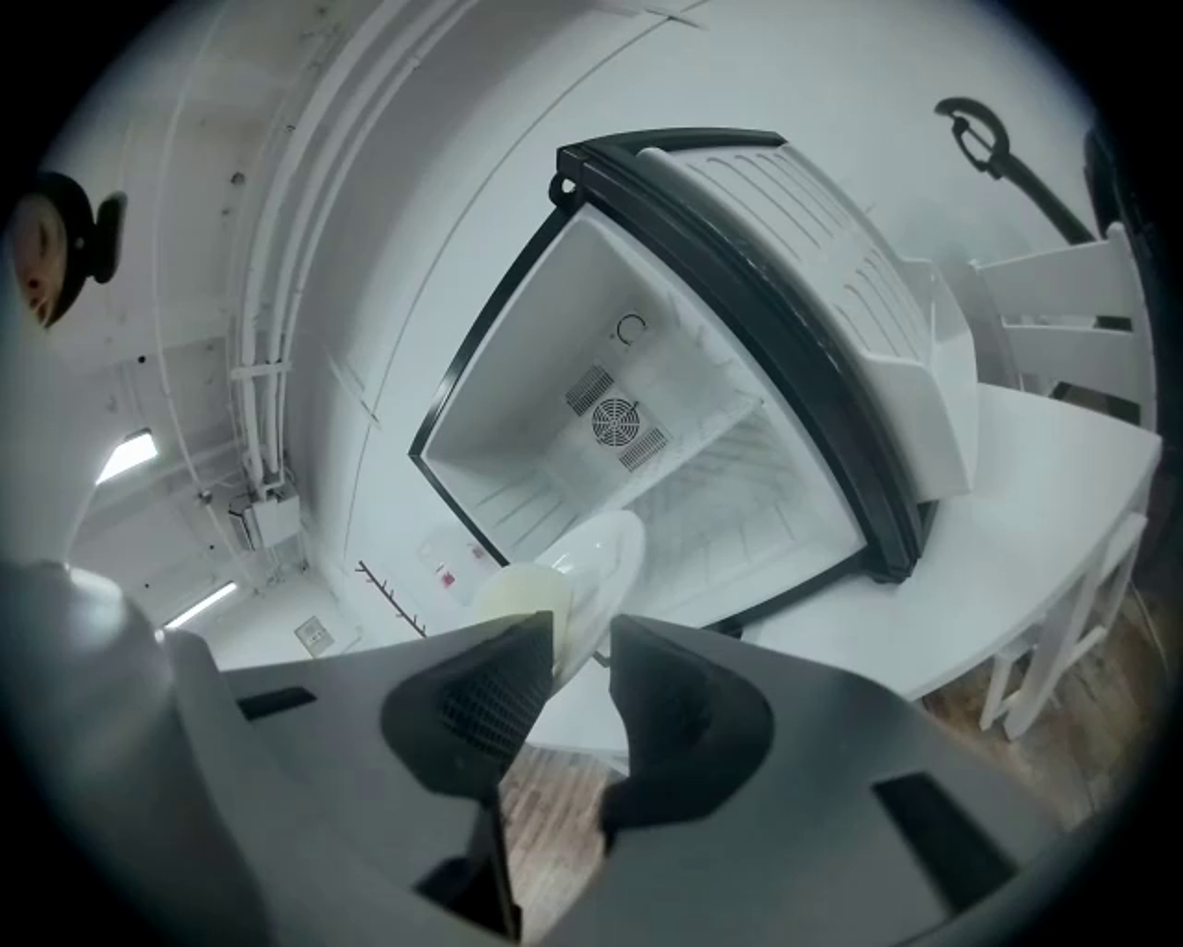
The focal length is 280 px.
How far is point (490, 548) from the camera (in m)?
0.38
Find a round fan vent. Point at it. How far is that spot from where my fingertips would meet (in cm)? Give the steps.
Where the fingertips would meet: pixel (568, 608), depth ≈ 10.7 cm
Round fan vent: pixel (614, 418), depth ≈ 45.9 cm
Ahead = object depth − fingertip depth = 45.9 − 10.7 = 35.2 cm
Right of the fingertips ≈ 5.5 cm
Down from the fingertips ≈ -15.0 cm
Straight-line distance = √(ahead² + right² + down²) = √(35.2² + 5.5² + (-15.0)²) = 38.7 cm
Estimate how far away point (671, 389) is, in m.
0.41
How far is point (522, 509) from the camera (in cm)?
44.6
